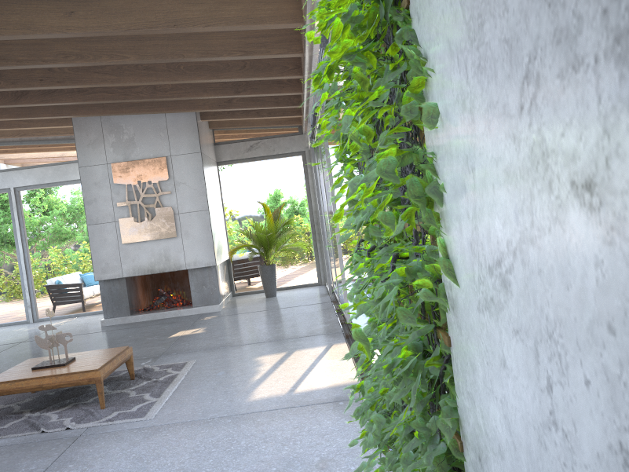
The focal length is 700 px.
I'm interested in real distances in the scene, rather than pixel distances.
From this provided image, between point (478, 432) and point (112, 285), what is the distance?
11.2m

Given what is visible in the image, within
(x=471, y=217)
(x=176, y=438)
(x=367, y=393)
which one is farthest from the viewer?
(x=176, y=438)

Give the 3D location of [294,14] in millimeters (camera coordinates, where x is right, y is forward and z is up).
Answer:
(-185, 6333, 2005)

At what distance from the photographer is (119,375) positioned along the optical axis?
7188 millimetres

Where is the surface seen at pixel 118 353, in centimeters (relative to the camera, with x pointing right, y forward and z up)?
(-184, 654, -111)

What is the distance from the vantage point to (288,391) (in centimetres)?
568

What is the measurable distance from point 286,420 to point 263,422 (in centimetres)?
17

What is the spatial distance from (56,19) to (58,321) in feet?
27.3

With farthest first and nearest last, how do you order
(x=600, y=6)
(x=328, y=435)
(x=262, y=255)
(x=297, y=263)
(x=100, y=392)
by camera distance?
1. (x=297, y=263)
2. (x=262, y=255)
3. (x=100, y=392)
4. (x=328, y=435)
5. (x=600, y=6)

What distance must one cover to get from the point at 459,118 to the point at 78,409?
5650 millimetres

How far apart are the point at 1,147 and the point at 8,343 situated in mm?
4531

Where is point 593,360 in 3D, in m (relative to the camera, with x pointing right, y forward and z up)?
(0.26, 0.65, -0.12)

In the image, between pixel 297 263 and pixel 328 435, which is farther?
pixel 297 263

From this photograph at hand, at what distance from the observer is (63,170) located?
13.7m

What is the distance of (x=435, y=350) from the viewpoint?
144 cm

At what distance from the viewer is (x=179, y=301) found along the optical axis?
12234 millimetres

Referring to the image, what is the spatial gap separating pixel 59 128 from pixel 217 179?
308 centimetres

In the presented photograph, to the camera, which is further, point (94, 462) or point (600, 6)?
point (94, 462)

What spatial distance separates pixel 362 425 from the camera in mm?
2537

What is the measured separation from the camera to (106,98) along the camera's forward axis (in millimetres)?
9802

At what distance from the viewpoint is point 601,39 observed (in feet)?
1.81

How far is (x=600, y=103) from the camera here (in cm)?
57
